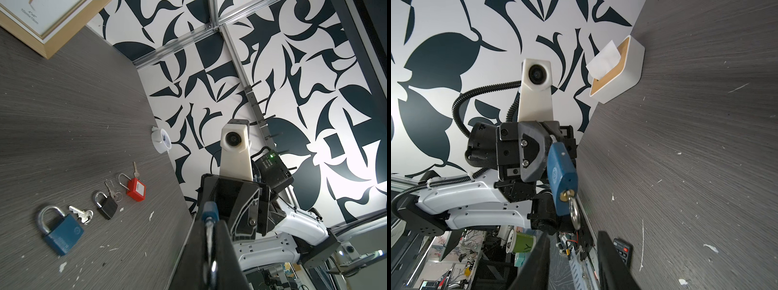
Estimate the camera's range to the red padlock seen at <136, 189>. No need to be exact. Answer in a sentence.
It's 41 cm away.

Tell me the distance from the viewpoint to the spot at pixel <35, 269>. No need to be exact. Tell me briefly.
Somewhere near 22 cm.

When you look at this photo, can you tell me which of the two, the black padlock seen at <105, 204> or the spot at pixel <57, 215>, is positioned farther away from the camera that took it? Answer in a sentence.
The black padlock seen at <105, 204>, it's more distant.

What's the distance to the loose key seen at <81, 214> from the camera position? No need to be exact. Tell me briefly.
Approximately 29 cm.

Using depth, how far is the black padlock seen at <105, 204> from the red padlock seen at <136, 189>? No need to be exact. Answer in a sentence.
They're about 9 cm apart.

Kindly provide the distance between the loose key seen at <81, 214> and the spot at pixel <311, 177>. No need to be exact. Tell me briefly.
Best guess: 82 cm.

